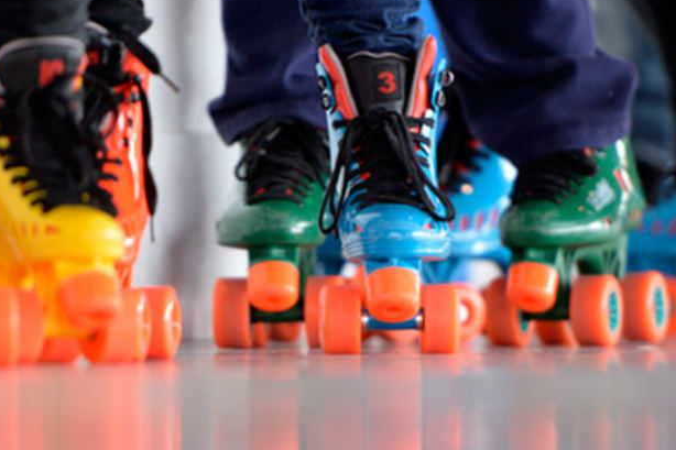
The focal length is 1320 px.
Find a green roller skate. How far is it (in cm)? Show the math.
Location: (271, 232)
Edges: (251, 347), (293, 118)
Span in the image = √((293 − 251)² + (347 − 118)²) = 233 px
Physical span ≈ 20.5 cm
Depth = focal length × physical span / span in the image = 1320 × 20.5 / 233 = 116.1 cm
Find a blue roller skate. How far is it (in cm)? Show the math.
Location: (385, 199)
Edges: (379, 54), (392, 329)
Span in the image = √((392 − 379)² + (329 − 54)²) = 275 px
Physical span ≈ 21.1 cm
Depth = focal length × physical span / span in the image = 1320 × 21.1 / 275 = 101.3 cm
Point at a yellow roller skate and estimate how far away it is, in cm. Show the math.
Location: (57, 206)
Edges: (22, 41), (90, 360)
Span in the image = √((90 − 22)² + (360 − 41)²) = 326 px
Physical span ≈ 23.1 cm
Depth = focal length × physical span / span in the image = 1320 × 23.1 / 326 = 93.5 cm
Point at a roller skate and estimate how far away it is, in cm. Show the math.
Location: (131, 173)
Edges: (101, 28), (164, 358)
Span in the image = √((164 − 101)² + (358 − 28)²) = 336 px
Physical span ≈ 27.2 cm
Depth = focal length × physical span / span in the image = 1320 × 27.2 / 336 = 106.9 cm
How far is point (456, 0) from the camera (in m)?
1.255
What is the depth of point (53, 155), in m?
0.940
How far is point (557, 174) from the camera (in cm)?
120.6
